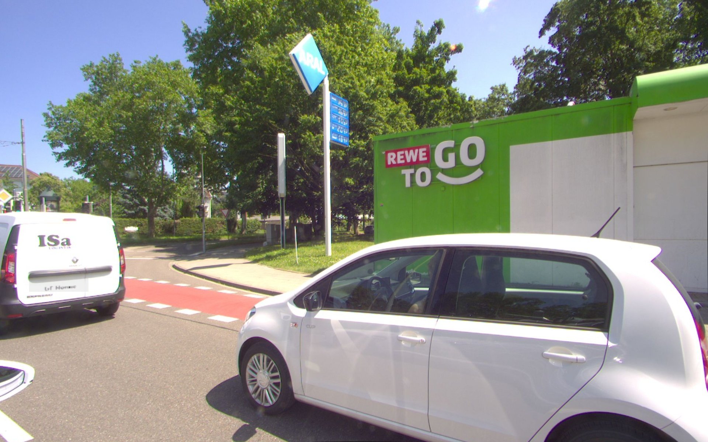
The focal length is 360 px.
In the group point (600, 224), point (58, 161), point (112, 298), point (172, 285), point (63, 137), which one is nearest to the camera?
point (112, 298)

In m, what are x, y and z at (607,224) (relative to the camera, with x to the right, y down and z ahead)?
(5.17, -0.07, 7.40)

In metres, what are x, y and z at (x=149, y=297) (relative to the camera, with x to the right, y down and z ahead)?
(-4.57, 1.50, 8.08)

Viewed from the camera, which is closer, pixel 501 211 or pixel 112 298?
pixel 112 298

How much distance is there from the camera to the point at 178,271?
44.4ft

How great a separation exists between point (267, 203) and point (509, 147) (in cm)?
2107

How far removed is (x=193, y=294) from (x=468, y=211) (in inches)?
271

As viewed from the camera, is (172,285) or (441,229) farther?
(172,285)

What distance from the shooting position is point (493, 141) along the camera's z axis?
8558mm

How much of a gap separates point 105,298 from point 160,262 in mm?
12557

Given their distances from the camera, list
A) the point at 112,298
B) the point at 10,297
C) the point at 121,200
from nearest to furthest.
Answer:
the point at 10,297 → the point at 112,298 → the point at 121,200

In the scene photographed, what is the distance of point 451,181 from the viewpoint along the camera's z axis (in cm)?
901

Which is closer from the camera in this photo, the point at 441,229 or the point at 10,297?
the point at 10,297

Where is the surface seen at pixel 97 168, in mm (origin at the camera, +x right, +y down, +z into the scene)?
(-26417, -5915, 37268)

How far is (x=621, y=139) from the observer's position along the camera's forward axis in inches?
286

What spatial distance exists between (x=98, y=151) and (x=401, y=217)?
1642 inches

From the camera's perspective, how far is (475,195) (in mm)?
8797

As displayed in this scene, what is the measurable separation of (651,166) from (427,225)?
4712 mm

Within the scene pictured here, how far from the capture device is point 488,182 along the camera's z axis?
863 cm

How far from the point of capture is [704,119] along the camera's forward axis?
6.77 meters

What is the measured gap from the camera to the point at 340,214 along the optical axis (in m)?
27.8

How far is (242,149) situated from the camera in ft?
68.2

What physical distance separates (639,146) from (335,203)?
40.5 ft
